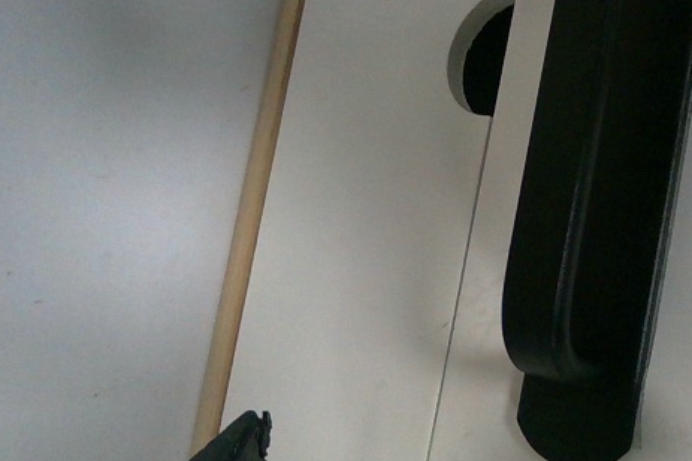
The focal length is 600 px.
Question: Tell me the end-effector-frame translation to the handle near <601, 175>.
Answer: right by 25 millimeters / up by 28 millimeters / forward by 39 millimeters

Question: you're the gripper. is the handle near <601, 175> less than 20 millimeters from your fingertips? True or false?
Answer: false

